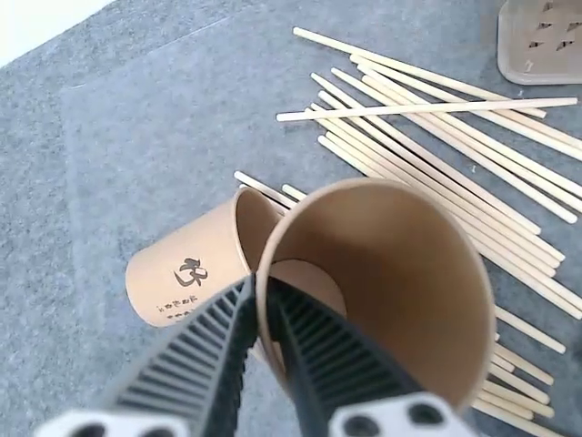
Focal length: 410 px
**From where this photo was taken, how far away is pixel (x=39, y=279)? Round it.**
33 centimetres

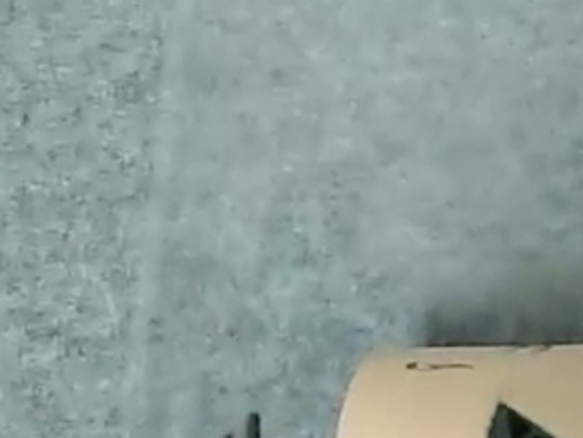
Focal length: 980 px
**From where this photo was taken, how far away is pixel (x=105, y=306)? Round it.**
30 centimetres

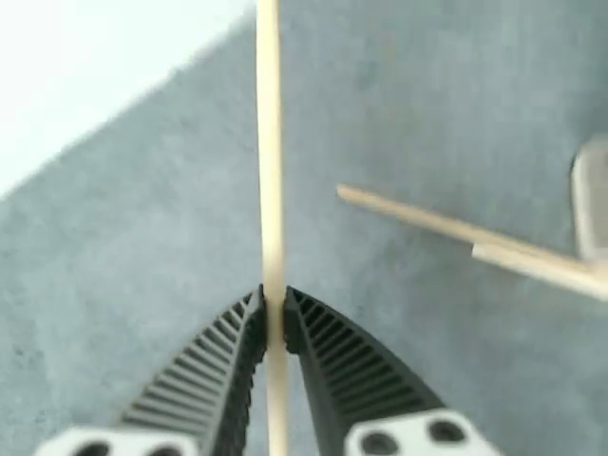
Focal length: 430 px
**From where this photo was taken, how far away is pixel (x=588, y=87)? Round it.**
25 centimetres

